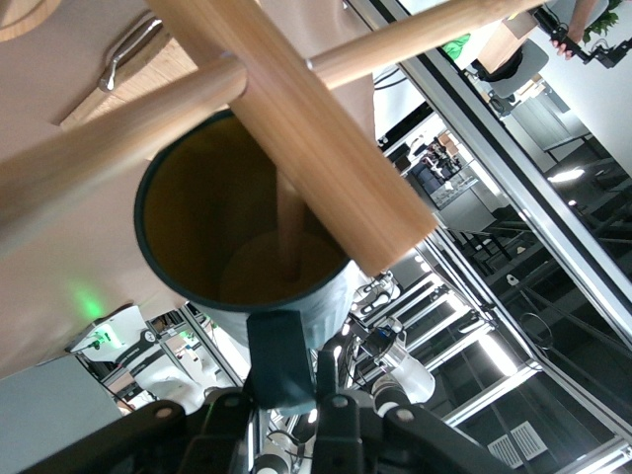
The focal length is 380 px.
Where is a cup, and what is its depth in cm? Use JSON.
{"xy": [198, 207], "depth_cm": 16.9}
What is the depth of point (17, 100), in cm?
33.3
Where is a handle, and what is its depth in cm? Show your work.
Pixel: (281, 360)
Edges: (251, 366), (310, 360)
Size in the image = √((310 - 251)² + (366 - 360)²) = 59 px
Actual size ≈ 1.8 cm
Depth = focal length × actual size / size in the image = 380 × 1.8 / 59 = 11.6 cm
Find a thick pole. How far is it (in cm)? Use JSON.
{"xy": [296, 129], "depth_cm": 9.6}
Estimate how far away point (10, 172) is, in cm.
7.3
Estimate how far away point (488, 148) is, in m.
0.47
